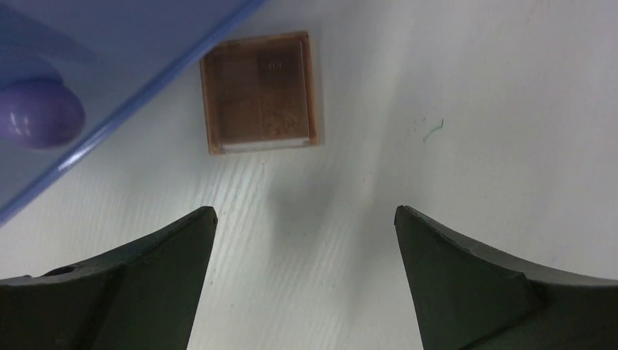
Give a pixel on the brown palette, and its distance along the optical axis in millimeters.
(x=259, y=91), 194 millimeters
